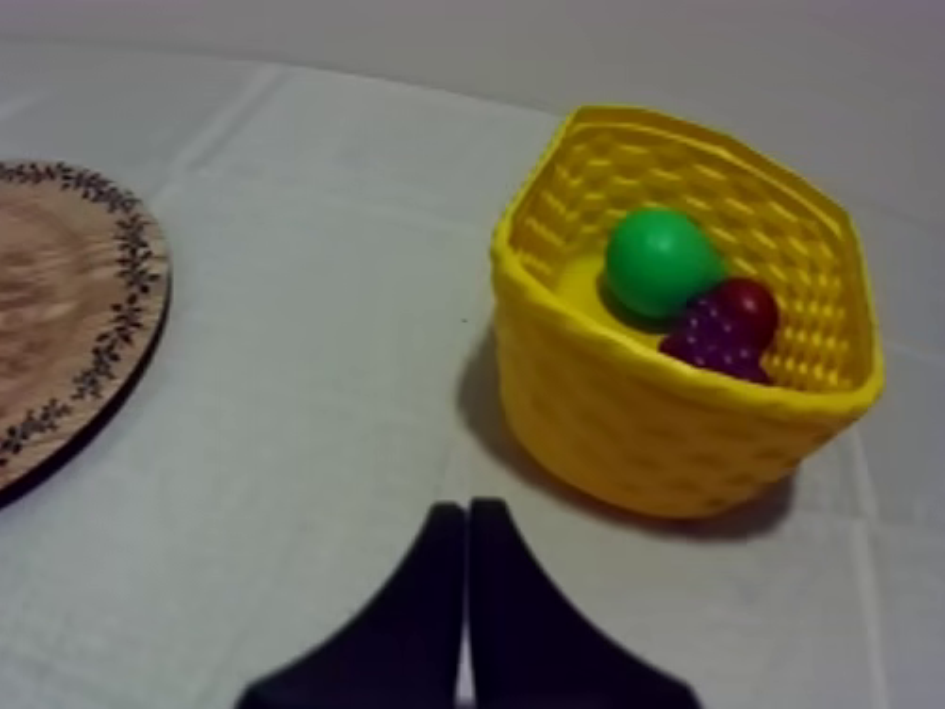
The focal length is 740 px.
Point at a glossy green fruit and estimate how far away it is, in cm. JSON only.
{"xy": [663, 268], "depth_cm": 40.3}
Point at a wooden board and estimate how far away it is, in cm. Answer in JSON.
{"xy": [23, 234], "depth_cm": 38.6}
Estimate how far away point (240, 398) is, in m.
0.34
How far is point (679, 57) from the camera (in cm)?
58.4
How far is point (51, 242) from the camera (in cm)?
38.5
